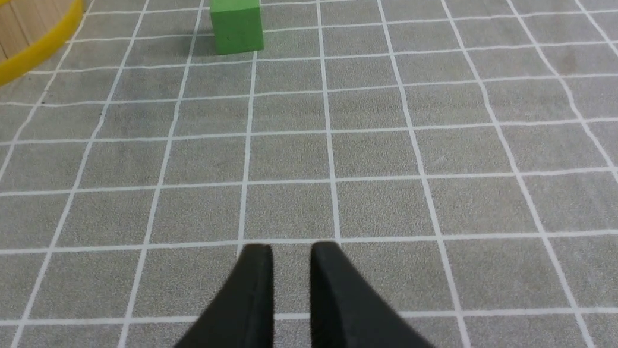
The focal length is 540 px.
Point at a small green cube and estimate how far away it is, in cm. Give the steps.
Location: (235, 5)
Endpoints: (211, 22), (261, 17)
Apparent span = √((261 − 211)² + (22 − 17)²) = 50 px
True span ≈ 3.4 cm
Distance from the camera = focal length × true span ÷ apparent span = 540 × 3.4 ÷ 50 = 36.7 cm
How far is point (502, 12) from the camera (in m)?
0.400
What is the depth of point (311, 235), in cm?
26.6
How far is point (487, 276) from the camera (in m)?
0.242
